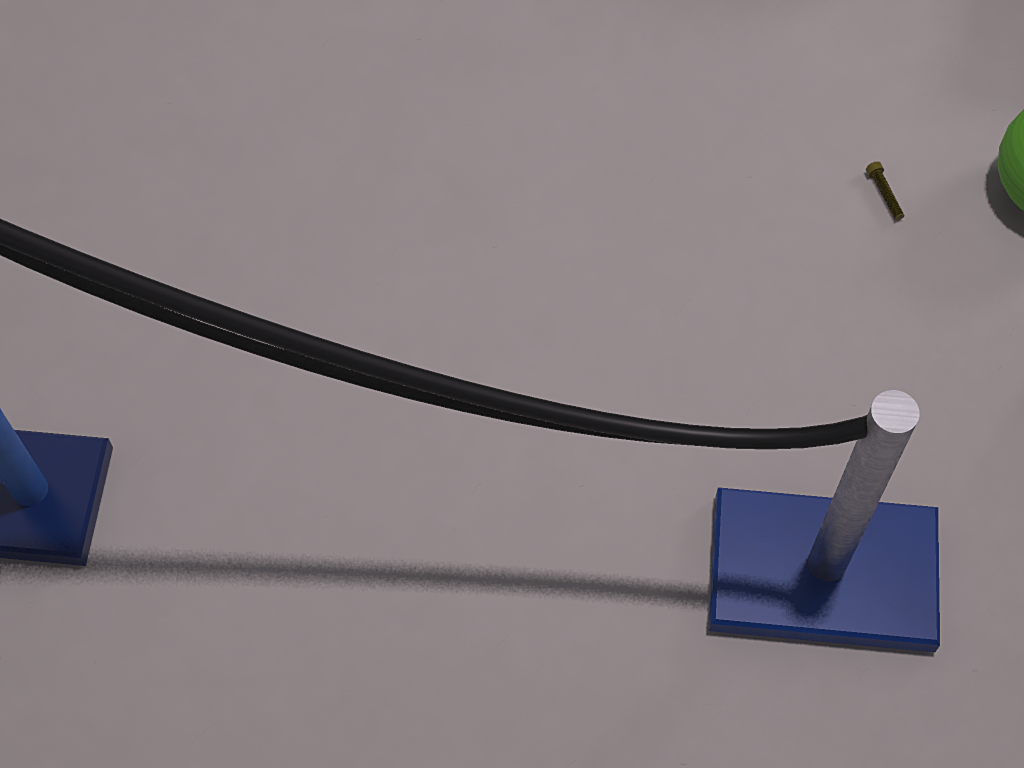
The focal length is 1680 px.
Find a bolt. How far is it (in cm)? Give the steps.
Location: (885, 189)
Edges: (871, 163), (899, 219)
Span in pixels = sqrt((899 - 871)^2 + (219 - 163)^2) = 63 px
Real span ≈ 3.6 cm
Depth = focal length * real span / span in pixels = 1680 * 3.6 / 63 = 96.0 cm
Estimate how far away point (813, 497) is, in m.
0.840
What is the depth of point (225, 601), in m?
0.833
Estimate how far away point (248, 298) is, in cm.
91.1
